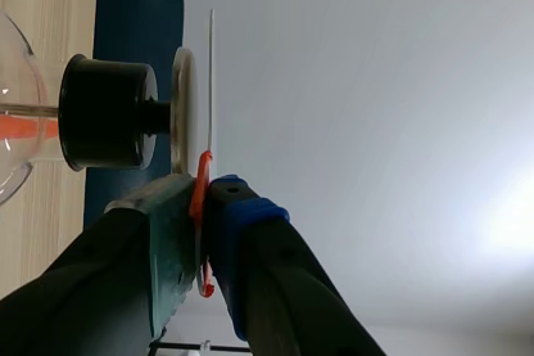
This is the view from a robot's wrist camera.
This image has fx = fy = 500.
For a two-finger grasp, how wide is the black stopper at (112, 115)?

3.3 centimeters

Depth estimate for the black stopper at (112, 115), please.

15.2 centimeters

